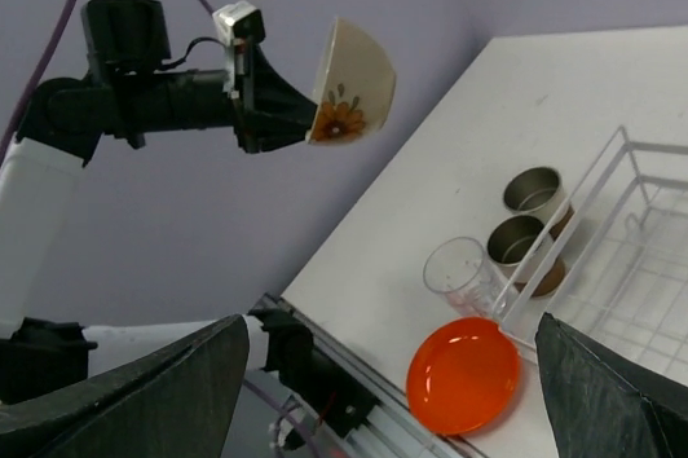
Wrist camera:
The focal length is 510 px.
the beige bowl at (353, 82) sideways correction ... left by 4.2 cm
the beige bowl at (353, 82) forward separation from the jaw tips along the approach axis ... 30.0 cm
